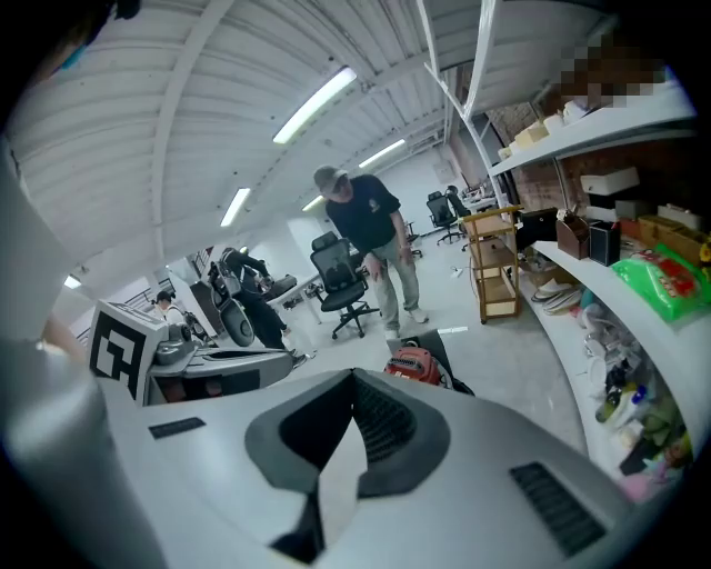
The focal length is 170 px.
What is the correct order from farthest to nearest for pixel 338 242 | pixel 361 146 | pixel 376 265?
1. pixel 361 146
2. pixel 338 242
3. pixel 376 265

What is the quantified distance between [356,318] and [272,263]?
13.285ft

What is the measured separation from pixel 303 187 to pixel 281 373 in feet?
16.347

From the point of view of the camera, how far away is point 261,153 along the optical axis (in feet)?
6.604

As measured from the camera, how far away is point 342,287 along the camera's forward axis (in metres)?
2.083

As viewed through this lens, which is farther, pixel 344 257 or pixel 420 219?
pixel 420 219

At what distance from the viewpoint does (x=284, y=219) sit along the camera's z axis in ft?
14.867

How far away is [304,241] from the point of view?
15.718ft

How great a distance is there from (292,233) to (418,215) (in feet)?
12.263

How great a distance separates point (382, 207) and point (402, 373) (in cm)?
100.4

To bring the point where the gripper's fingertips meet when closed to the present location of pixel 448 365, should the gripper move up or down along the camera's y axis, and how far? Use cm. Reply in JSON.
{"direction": "down", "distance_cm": 31.8}

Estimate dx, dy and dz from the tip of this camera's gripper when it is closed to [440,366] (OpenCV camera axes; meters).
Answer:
(0.361, 0.258, 0.503)

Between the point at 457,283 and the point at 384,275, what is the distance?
1.050m

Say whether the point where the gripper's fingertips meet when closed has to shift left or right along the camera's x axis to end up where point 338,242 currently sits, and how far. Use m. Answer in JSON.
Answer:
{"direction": "left", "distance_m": 0.185}

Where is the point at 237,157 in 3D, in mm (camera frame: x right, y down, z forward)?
(-1696, -1933, 1765)

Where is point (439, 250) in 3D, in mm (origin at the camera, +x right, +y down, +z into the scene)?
(1752, -809, 3183)

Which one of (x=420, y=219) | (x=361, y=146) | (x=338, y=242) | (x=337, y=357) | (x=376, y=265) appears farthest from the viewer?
(x=420, y=219)

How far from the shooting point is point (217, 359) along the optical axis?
0.395ft

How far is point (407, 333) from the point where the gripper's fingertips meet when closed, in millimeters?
1460

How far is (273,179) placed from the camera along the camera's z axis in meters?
2.629

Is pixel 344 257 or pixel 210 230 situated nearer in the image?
pixel 344 257

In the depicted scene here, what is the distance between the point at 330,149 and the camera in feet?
9.240

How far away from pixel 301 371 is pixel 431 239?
450.1 centimetres

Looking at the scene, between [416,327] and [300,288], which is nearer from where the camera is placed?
[416,327]

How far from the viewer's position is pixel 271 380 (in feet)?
0.472

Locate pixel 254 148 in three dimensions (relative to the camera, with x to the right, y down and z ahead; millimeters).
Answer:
(-1448, -2076, 1810)

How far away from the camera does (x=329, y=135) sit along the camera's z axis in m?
2.315
